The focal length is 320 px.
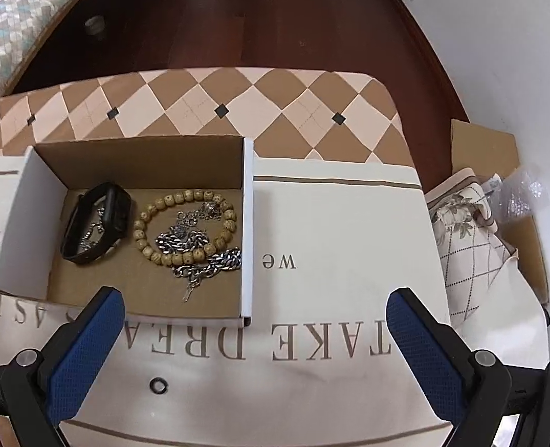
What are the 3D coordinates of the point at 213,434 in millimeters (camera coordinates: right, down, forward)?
(-43, 160, 195)

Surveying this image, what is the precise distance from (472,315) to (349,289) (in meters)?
0.42

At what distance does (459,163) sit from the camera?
0.61 metres

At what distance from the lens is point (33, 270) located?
19.8 cm

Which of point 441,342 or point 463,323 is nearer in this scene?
point 441,342

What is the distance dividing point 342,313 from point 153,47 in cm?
116.0

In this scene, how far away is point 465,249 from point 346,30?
1032 mm

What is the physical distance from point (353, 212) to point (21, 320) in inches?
12.56

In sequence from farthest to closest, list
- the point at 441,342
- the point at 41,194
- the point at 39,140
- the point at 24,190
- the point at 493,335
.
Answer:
the point at 493,335, the point at 39,140, the point at 41,194, the point at 24,190, the point at 441,342

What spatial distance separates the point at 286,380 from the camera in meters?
0.22

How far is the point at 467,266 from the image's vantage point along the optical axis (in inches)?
20.73

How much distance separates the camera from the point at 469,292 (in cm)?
51.1

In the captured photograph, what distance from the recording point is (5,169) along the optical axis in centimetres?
25.8

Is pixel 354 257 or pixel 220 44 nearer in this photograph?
pixel 354 257

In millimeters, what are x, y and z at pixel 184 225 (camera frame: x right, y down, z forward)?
(-74, 2, 254)

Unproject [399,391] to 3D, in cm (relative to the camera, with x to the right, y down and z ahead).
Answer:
(10.4, 13.9, 21.9)

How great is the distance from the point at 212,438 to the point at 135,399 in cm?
6.6

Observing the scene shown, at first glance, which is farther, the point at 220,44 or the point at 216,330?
the point at 220,44

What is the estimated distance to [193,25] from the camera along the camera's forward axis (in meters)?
1.06

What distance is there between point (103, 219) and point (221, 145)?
4.22 inches

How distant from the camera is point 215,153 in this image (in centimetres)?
22.6

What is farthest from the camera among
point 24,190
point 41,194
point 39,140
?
point 39,140

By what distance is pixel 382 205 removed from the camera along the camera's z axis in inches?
11.09
